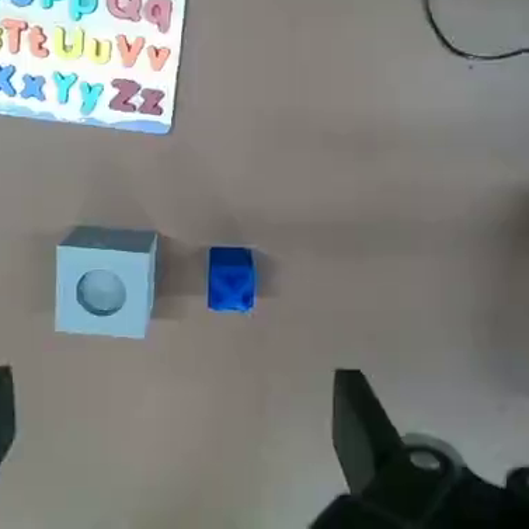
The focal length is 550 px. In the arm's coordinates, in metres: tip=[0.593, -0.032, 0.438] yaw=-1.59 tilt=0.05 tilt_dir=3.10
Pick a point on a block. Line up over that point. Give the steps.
Block: at (105, 265)
Spot straight below the gripper: (205, 173)
Offset right in the picture ≈ -0.097 m
Offset up in the picture ≈ -0.080 m
Picture right, in the arm's axes = (cos(yaw), sin(yaw)) = (cos(-1.59), sin(-1.59)) = (-0.019, -1.000)
Picture up, in the arm's axes = (-sin(yaw), cos(yaw)) = (1.000, -0.019)
Move = offset right · picture right + offset up · picture up = -0.097 · (-0.019, -1.000) + (-0.080) · (1.000, -0.019) = (-0.078, 0.099) m
Goal = tip + move = (0.593, -0.032) + (-0.078, 0.099) = (0.515, 0.067) m
Distance to move = √((-0.078)² + 0.099²) = 0.126 m
Lined up before the move (within 0.02 m)? 0.126 ≥ 0.02, so no
